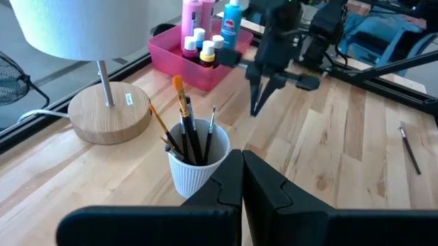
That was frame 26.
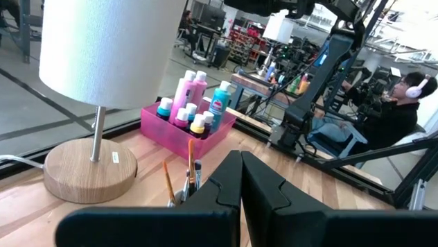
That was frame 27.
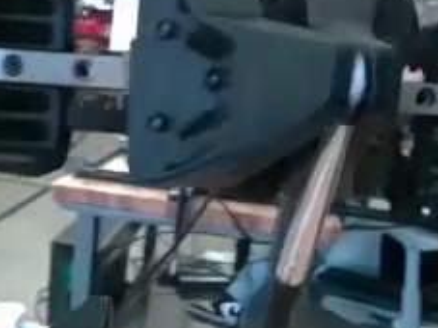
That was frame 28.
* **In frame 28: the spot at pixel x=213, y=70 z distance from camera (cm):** 17
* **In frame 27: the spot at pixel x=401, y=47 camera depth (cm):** 395
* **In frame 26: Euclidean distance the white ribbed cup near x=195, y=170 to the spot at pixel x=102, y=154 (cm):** 20
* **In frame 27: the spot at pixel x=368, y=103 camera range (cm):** 159
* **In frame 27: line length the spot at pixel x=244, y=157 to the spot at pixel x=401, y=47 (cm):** 522
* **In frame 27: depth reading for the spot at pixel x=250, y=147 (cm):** 72
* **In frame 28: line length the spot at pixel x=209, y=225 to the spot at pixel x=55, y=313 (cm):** 74
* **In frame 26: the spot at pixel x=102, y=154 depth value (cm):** 38
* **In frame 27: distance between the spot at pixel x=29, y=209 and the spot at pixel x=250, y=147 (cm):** 55
